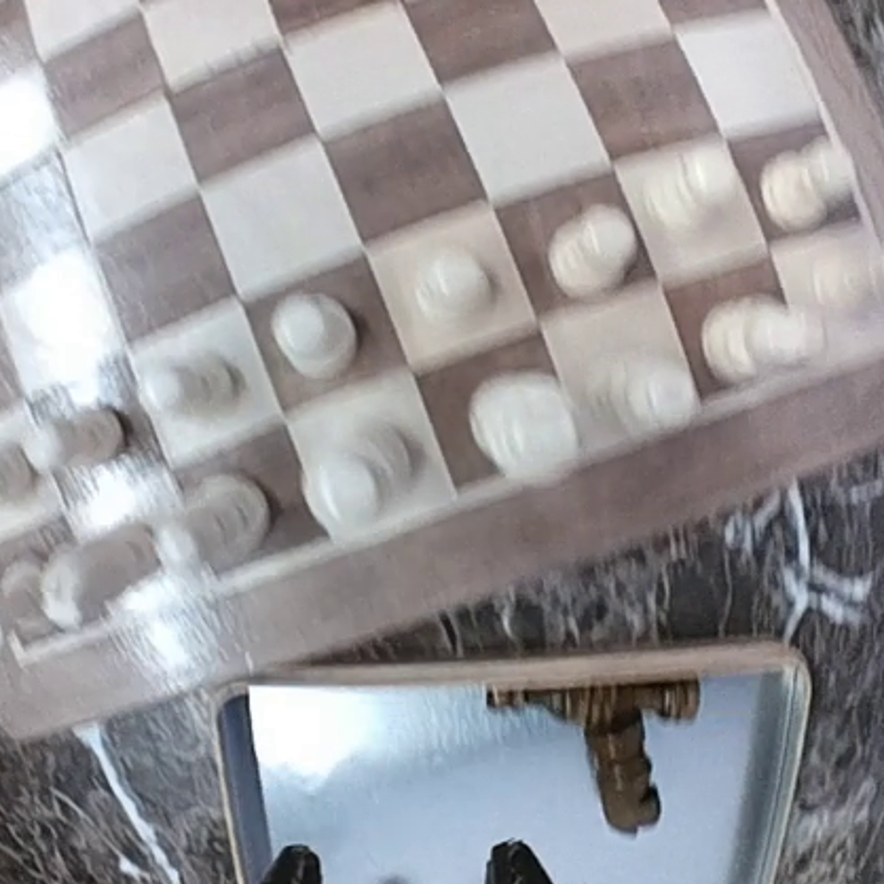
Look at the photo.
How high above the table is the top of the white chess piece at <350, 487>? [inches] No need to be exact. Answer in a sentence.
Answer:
Measured up from the table, the highest point of the white chess piece at <350, 487> is at 3 inches.
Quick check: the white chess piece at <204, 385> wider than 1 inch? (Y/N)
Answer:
N
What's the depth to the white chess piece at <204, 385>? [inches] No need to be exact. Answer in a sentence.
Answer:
The z-distance from the camera to the white chess piece at <204, 385> is 6 inches.
